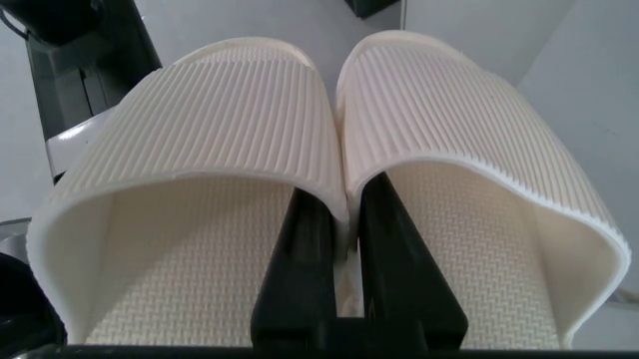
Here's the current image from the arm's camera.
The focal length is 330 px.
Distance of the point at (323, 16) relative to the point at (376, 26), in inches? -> 6 in.
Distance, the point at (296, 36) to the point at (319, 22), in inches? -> 3 in.
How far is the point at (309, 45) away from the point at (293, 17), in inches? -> 5 in.
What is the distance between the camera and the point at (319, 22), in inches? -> 38 in.
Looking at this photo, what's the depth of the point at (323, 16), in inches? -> 38 in.
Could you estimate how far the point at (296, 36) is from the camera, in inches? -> 38 in.
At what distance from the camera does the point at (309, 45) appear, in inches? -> 37 in.
